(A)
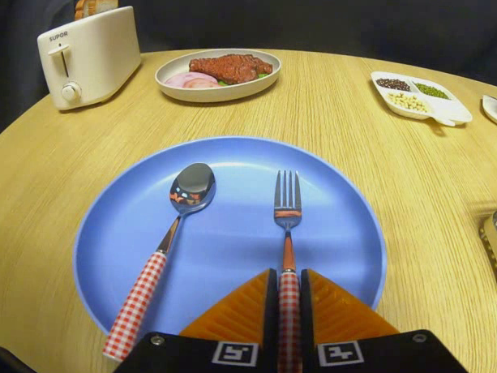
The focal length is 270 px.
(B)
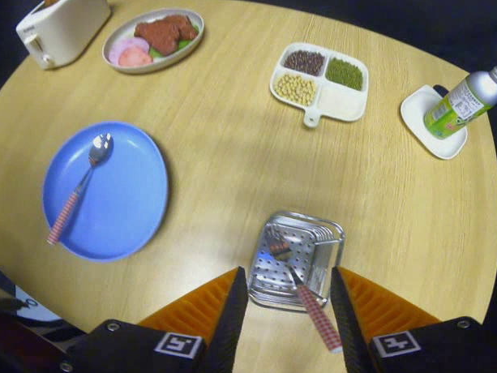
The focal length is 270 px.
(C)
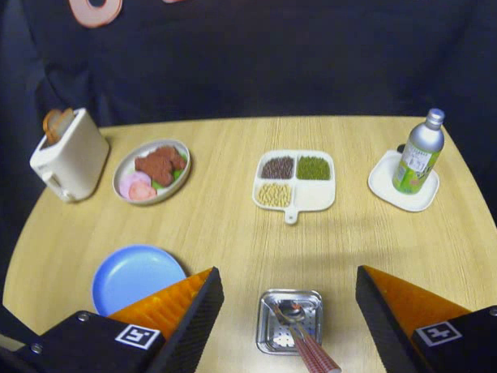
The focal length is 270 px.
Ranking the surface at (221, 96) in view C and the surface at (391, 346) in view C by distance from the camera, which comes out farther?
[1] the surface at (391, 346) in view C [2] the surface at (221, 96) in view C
[2] the surface at (221, 96) in view C
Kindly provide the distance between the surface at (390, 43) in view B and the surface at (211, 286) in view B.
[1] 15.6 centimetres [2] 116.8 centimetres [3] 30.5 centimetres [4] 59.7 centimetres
[4] 59.7 centimetres
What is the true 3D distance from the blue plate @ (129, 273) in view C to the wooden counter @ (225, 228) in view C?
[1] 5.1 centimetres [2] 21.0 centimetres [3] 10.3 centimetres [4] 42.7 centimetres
[2] 21.0 centimetres
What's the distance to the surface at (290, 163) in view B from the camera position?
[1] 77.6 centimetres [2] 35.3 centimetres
[2] 35.3 centimetres
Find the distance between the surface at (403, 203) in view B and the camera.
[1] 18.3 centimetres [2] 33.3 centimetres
[2] 33.3 centimetres
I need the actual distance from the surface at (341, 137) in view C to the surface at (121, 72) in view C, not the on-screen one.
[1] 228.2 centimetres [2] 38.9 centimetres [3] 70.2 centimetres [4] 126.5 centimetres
[3] 70.2 centimetres
